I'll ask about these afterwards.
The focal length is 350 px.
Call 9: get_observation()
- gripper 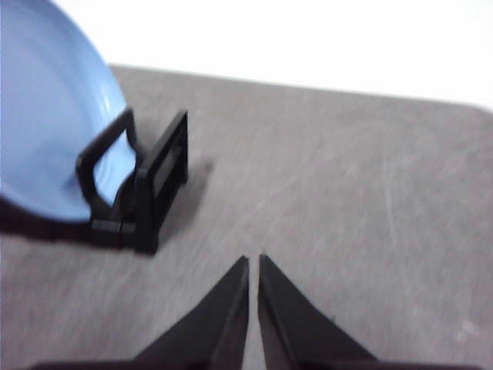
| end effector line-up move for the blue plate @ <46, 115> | left 17.8 centimeters; up 1.8 centimeters |
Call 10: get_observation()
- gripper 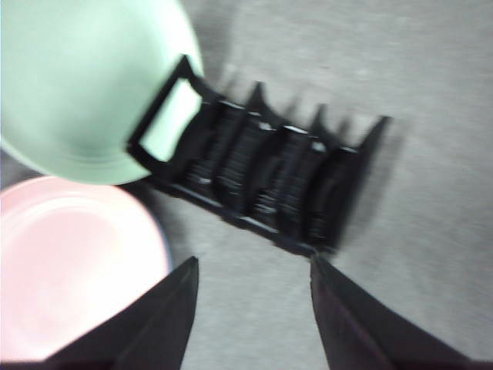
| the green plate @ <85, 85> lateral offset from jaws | left 14.2 centimeters |
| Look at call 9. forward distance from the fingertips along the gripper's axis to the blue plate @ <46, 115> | 19.7 centimeters |
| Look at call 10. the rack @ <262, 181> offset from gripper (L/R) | right 0.9 centimeters |
